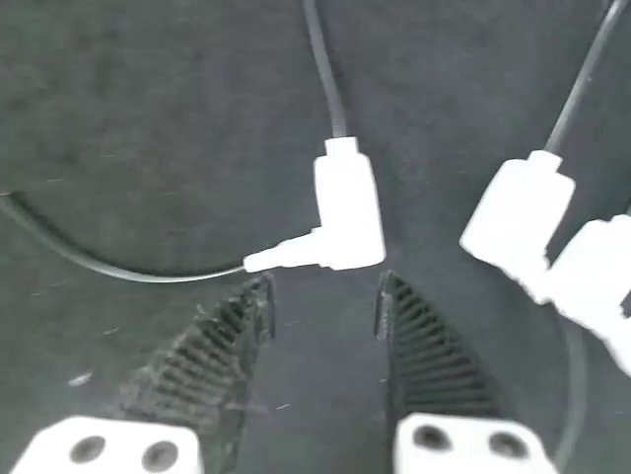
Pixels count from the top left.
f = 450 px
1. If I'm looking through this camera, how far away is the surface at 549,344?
24.7 centimetres
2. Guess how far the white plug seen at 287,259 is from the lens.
22.1 centimetres
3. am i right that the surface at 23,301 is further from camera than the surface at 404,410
Yes
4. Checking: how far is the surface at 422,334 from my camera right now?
10.5 centimetres
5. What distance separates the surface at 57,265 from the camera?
21.4 centimetres
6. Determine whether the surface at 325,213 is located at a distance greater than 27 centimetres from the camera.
No
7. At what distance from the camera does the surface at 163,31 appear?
19.2 centimetres
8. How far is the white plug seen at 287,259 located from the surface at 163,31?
11.6 centimetres
